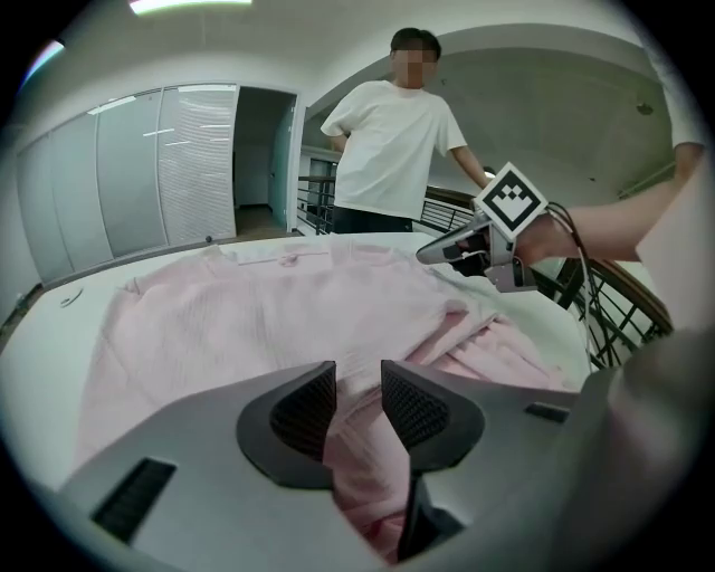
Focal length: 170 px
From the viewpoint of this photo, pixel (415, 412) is 8 centimetres away.
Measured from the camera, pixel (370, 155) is 59 centimetres away.
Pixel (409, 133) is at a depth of 54 centimetres.
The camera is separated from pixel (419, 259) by 27 centimetres.
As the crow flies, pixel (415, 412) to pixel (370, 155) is 79 centimetres.
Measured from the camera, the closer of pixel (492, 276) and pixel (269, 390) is pixel (269, 390).
